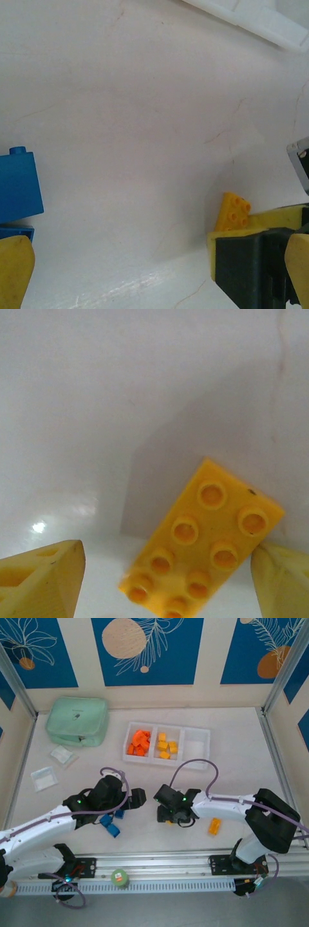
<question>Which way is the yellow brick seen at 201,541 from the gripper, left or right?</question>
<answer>Easy: right.</answer>
